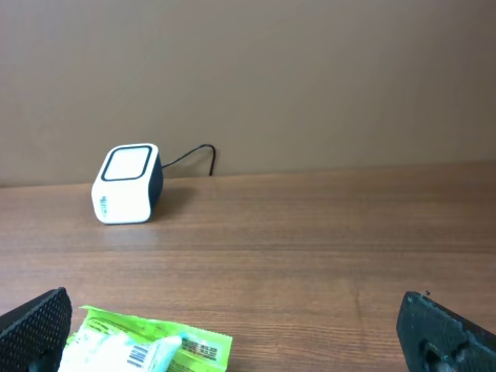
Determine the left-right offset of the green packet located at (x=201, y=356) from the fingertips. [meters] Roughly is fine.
About 0.03 m to the left, I think.
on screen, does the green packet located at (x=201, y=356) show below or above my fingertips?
The green packet located at (x=201, y=356) appears below the fingertips in the image.
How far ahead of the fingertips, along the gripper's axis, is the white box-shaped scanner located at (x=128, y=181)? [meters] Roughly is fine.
The white box-shaped scanner located at (x=128, y=181) is 0.39 m ahead.
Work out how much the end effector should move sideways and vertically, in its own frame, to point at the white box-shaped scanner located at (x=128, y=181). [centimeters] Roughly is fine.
To line the gripper up with the white box-shaped scanner located at (x=128, y=181) in its own frame, it should move 16 cm to the left and 14 cm down.
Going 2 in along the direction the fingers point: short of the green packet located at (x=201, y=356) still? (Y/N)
Y
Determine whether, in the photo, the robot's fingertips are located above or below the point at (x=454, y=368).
The robot's fingertips appear above the point at (x=454, y=368) in the photo.
